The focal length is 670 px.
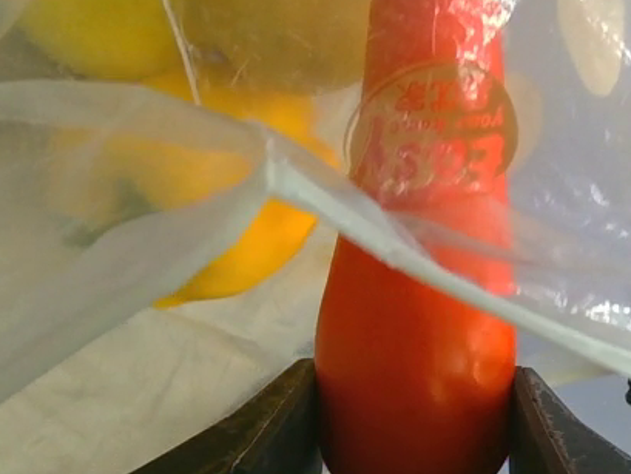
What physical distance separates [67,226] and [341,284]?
13.7 cm

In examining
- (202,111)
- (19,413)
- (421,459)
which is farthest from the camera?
(19,413)

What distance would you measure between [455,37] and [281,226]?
98mm

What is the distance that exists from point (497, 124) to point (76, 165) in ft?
0.475

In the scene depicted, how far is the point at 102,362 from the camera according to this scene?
11.63 inches

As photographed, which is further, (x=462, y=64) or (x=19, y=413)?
(x=19, y=413)

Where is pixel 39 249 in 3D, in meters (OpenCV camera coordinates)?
(-0.089, 0.004, 0.242)

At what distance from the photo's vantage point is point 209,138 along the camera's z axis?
0.665 ft

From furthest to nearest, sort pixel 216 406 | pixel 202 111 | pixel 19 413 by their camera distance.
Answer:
pixel 216 406 → pixel 19 413 → pixel 202 111

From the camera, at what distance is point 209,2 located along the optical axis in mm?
192

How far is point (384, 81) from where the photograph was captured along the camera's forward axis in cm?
14.1

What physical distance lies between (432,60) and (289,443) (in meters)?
0.080

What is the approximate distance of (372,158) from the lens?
5.40 inches

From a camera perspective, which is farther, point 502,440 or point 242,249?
point 242,249

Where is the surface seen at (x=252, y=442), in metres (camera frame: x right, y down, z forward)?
(-0.009, 0.029, 0.097)

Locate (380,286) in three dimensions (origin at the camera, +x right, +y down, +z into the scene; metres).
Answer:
(0.012, 0.009, 0.126)

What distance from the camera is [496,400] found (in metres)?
0.122

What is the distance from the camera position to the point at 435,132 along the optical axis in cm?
13.5

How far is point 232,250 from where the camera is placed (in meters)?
0.212

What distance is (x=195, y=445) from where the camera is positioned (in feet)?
0.320

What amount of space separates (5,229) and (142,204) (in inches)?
2.00

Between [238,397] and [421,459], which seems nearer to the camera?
[421,459]

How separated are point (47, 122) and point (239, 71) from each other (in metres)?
0.069
